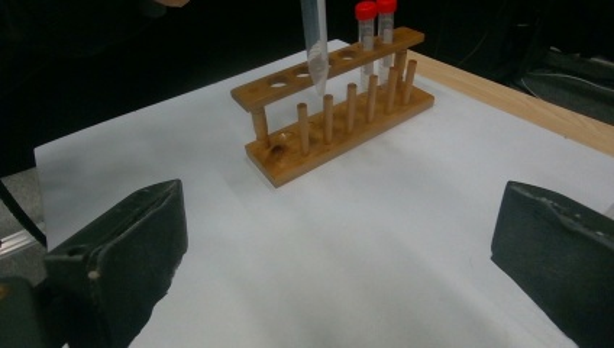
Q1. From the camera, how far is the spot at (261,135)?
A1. 33.1cm

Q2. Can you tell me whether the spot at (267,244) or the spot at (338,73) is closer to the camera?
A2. the spot at (267,244)

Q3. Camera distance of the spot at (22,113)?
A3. 95.5cm

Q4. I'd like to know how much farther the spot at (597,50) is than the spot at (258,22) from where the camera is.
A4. 60.9cm

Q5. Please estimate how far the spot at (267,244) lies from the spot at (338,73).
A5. 18.6cm

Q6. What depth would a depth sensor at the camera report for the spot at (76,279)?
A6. 5.4cm

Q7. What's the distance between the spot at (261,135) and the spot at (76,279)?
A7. 28.3cm

